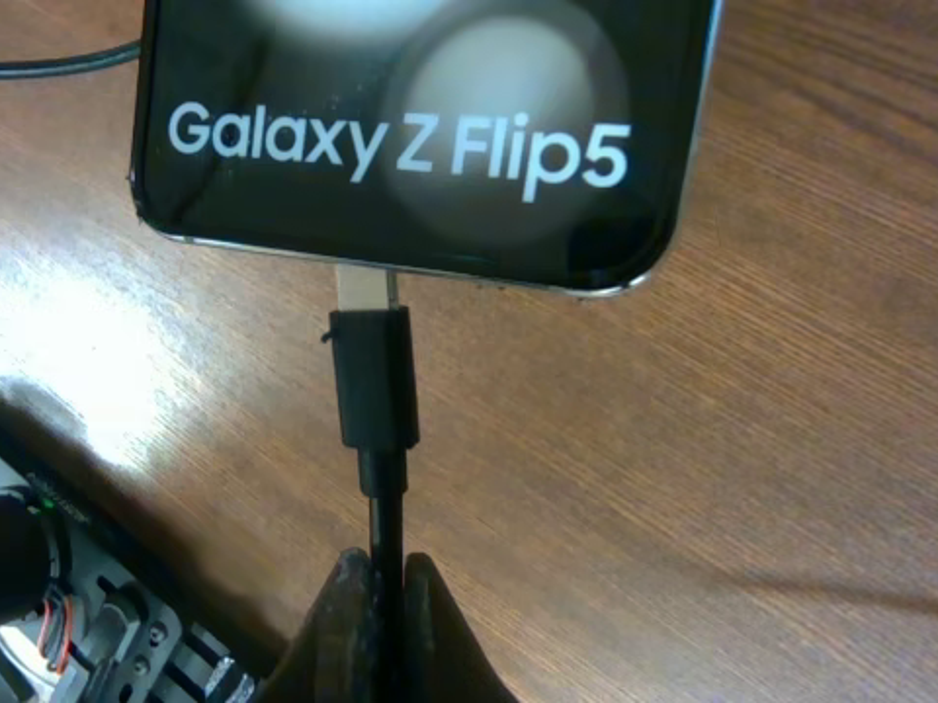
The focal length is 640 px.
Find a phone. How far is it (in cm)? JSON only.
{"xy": [450, 137], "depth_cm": 7.4}
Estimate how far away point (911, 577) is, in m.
0.232
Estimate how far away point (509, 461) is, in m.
0.279
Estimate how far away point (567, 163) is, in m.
0.070
